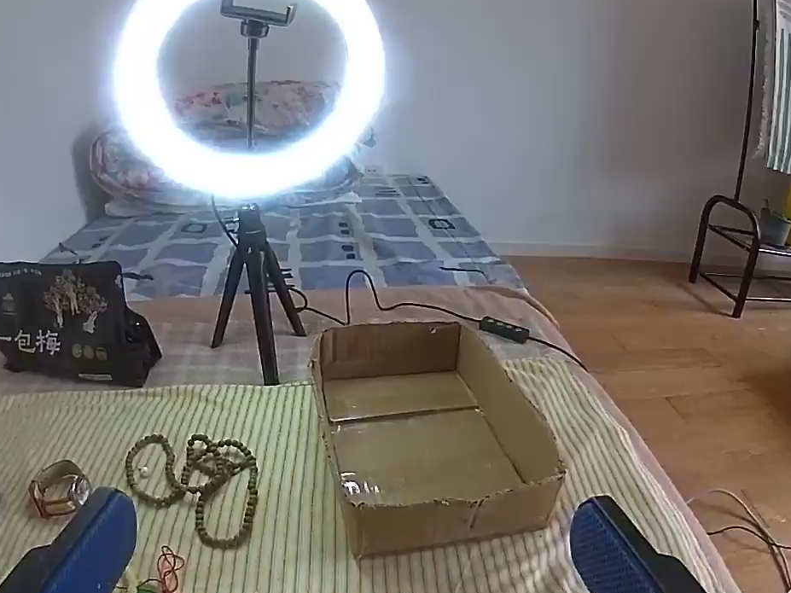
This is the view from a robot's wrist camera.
[request] How wide does the cardboard box at x=441, y=452 measure?
[reply] 19.2cm
[request] Please tell me the depth of the clothes rack at x=740, y=236 as seen from the camera.
[reply] 155.9cm
[request] Please identify which of the cardboard box at x=441, y=452 and the black bag at x=62, y=321 is nearest the camera.
[reply] the cardboard box
